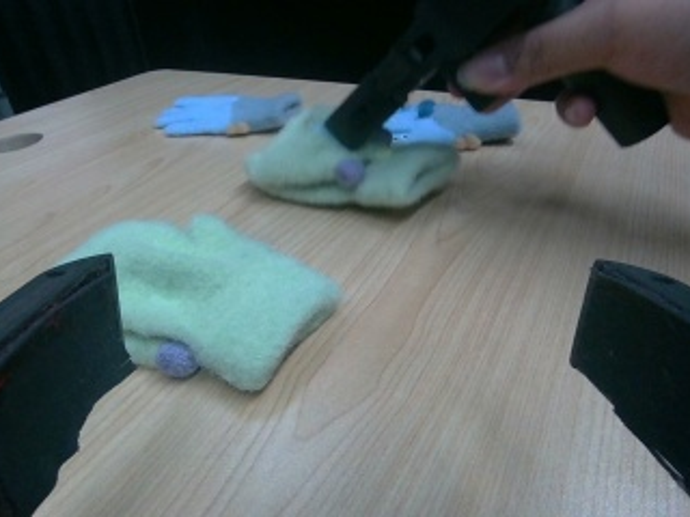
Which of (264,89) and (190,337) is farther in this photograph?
(264,89)

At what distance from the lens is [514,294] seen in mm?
205

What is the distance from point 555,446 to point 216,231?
0.157 m

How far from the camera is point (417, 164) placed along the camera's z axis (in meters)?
0.258

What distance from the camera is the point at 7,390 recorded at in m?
0.057

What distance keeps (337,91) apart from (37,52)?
124.4 cm

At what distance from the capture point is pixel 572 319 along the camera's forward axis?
0.627 ft

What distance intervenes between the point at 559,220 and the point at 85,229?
0.865 feet

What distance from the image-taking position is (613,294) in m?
0.085

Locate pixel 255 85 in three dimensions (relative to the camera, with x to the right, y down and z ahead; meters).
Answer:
(-0.099, -0.191, 0.507)

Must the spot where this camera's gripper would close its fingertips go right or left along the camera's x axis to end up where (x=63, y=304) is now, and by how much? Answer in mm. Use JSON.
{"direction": "left", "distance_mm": 44}

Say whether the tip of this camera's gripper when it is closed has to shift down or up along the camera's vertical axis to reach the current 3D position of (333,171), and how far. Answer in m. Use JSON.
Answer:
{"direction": "up", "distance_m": 0.056}

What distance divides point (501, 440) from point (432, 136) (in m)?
0.231

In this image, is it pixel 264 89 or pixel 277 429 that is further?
pixel 264 89

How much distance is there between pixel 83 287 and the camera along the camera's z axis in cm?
7.6

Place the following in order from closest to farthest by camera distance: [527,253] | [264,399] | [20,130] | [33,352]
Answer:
1. [33,352]
2. [264,399]
3. [527,253]
4. [20,130]

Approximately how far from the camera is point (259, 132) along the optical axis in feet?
1.246

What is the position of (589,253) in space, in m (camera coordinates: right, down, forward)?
(0.114, -0.003, 0.229)

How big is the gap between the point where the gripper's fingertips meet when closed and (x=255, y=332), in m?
0.062

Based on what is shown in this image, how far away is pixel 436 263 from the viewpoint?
0.739 ft

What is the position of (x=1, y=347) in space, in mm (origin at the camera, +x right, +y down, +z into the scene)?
(-45, 12, 58)

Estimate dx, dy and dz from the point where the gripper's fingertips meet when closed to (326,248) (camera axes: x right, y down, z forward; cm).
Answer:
(-0.9, -1.2, 12.4)

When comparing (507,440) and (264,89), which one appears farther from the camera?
(264,89)

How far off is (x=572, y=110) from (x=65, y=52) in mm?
1441

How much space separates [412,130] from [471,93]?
121 mm

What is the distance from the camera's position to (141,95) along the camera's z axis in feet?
1.632

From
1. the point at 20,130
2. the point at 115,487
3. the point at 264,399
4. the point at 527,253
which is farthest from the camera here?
the point at 20,130
